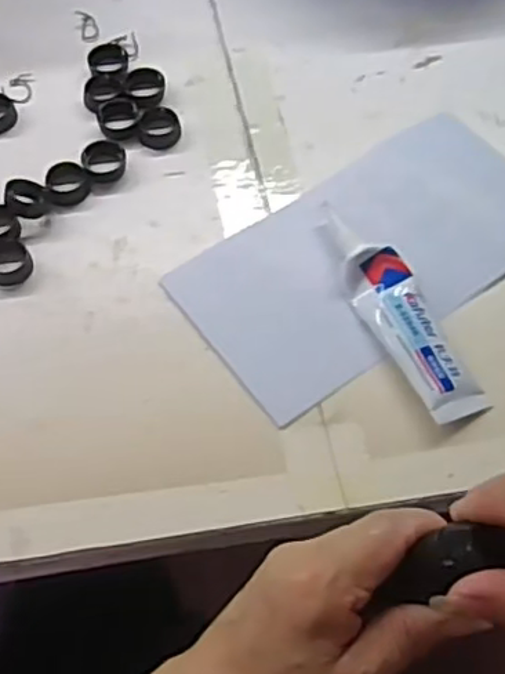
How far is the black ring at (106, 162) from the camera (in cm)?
50.2
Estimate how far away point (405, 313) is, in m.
0.423
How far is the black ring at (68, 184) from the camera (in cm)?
49.6
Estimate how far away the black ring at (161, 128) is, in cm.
51.7
